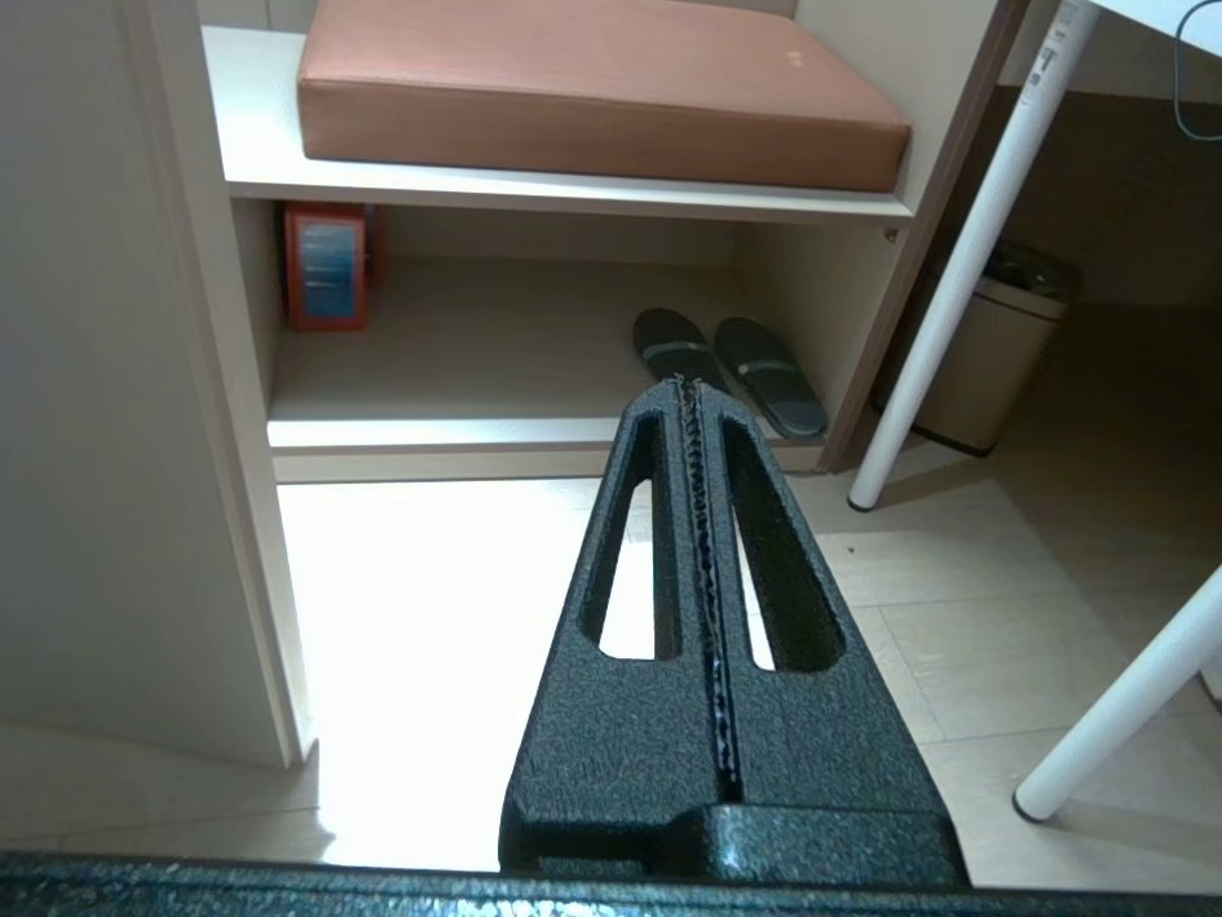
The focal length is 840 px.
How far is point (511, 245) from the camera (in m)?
1.452
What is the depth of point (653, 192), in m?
0.948
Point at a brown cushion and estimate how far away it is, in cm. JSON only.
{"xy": [516, 78], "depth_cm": 90.6}
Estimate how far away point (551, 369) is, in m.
1.264
